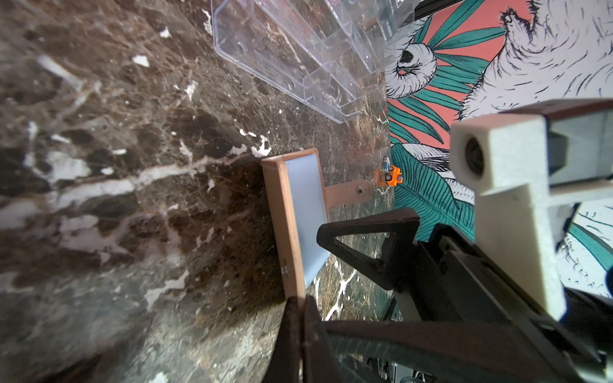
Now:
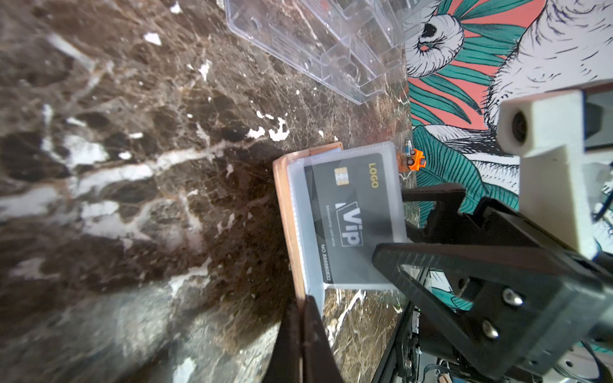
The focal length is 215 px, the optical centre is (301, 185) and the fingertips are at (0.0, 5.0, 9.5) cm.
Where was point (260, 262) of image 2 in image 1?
[237, 275]
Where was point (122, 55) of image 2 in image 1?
[110, 76]
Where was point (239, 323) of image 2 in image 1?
[214, 336]
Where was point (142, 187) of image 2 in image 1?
[122, 202]
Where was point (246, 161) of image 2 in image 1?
[228, 177]
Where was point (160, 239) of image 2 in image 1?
[138, 252]
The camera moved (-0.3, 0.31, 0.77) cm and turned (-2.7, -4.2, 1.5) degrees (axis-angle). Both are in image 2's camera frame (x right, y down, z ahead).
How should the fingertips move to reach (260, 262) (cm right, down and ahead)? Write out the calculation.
Same point in image 1: (237, 275)
Lens distortion: small
With the camera's turn undone = (237, 275) rotated by (2.7, 4.2, -1.5) degrees = (257, 263)
Disparity in x = 257 - 260 = -3 px, too small to triangulate
Depth: about 12.5 cm
Right of the camera: about -2.4 cm
Down from the camera: about 4.2 cm
From the fingertips = (right, down, depth) - fingertips = (-2.4, 4.2, 12.5) - (0.0, 5.0, 9.5) = (-2.4, -0.8, 3.0) cm
Would closing now pinch that exact spot? no
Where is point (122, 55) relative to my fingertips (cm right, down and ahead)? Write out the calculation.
Same point in image 1: (110, 76)
Lens distortion: small
With the camera's turn undone = (110, 76) rotated by (2.7, 4.2, -1.5) degrees = (130, 75)
Disparity in y = 75 - 55 = 20 px
Pixels from centre = 75 - 185 = -110 px
Depth = (focal length * move down - pixels from centre * move ahead) / disparity = (215 * 0.31 - (-110) * 0.77) / 20 = (66.65 - (-84.7)) / 20 = 151.35 / 20 = 7.6 cm
Right of the camera: about -6.3 cm
Down from the camera: about -4.3 cm
From the fingertips = (right, down, depth) - fingertips = (-6.3, -4.3, 7.6) - (0.0, 5.0, 9.5) = (-6.3, -9.3, -1.9) cm
Would closing now pinch that exact spot? no
